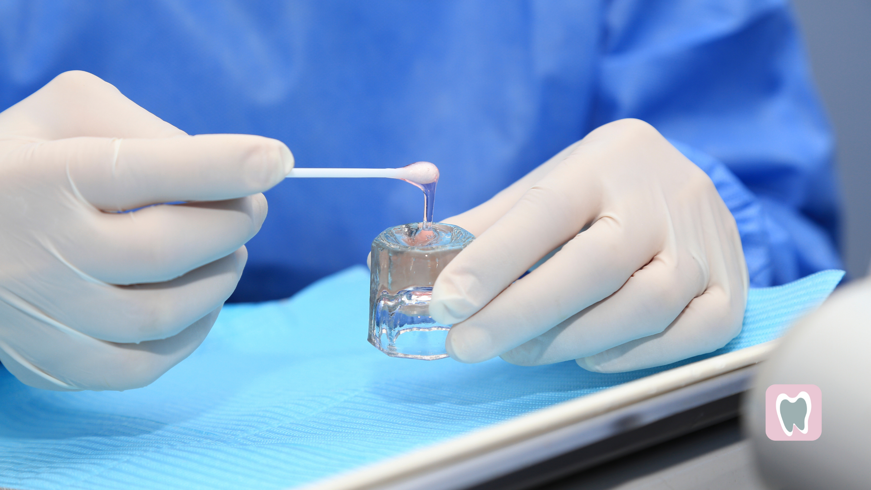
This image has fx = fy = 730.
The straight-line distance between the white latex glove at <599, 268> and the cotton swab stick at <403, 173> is 2.3 in.
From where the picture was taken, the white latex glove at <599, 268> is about 7.6 in away.
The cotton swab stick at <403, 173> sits 7.9 in from the camera.
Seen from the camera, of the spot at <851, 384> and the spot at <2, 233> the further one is the spot at <2, 233>.
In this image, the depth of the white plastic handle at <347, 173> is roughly 7.4 in.
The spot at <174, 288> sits 7.5 in from the camera.
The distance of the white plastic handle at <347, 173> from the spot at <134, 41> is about 5.6 in.
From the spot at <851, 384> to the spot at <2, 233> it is 7.4 in.
